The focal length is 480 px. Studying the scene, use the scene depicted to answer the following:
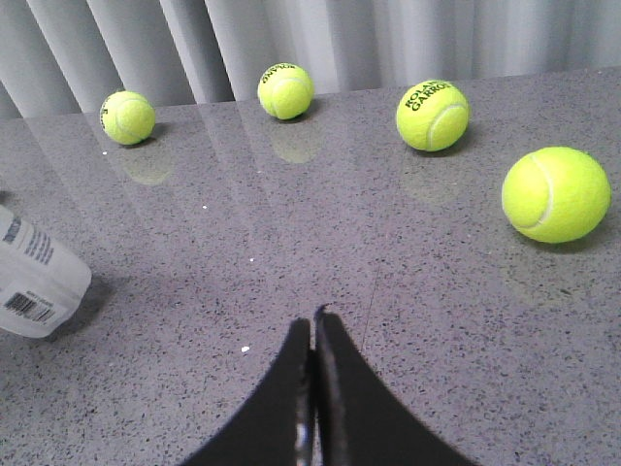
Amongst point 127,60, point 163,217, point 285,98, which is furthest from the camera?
point 127,60

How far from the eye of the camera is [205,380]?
0.310 meters

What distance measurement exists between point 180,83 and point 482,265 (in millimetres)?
560

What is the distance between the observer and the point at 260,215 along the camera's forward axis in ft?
1.468

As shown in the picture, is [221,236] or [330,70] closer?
[221,236]

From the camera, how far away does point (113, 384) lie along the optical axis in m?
0.322

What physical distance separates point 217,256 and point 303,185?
11.7 cm

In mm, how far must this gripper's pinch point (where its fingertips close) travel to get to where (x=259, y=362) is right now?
207

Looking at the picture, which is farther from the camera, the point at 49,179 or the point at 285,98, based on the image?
the point at 49,179

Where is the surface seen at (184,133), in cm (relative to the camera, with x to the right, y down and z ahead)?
(-16.2, -11.7, 63.3)

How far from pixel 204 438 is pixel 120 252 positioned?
0.223m

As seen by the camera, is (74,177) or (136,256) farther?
(74,177)

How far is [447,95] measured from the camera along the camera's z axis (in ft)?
1.447

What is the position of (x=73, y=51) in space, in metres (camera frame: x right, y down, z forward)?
(-0.356, -0.258, 0.733)

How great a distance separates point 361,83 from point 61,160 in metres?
0.417

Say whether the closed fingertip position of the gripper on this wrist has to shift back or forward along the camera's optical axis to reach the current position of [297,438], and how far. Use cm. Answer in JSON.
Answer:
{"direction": "back", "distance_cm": 4.9}

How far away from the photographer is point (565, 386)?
0.851 feet

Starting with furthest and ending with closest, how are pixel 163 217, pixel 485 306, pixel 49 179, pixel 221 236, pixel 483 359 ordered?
pixel 49 179 > pixel 163 217 > pixel 221 236 > pixel 485 306 > pixel 483 359

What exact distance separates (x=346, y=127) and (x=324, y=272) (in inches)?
9.44

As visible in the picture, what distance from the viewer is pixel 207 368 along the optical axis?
0.317 m

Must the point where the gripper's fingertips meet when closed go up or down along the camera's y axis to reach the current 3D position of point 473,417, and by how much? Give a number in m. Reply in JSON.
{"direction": "down", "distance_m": 0.072}

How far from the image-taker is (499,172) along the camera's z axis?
1.400 ft

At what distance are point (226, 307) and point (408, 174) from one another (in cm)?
21.2

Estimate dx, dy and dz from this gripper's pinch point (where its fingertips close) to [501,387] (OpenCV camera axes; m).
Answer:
(0.104, 0.060, 0.149)

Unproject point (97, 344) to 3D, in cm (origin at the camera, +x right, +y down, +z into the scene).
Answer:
(-15.5, 9.0, 35.5)

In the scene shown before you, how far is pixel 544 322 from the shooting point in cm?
29.3

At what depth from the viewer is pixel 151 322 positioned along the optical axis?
361 mm
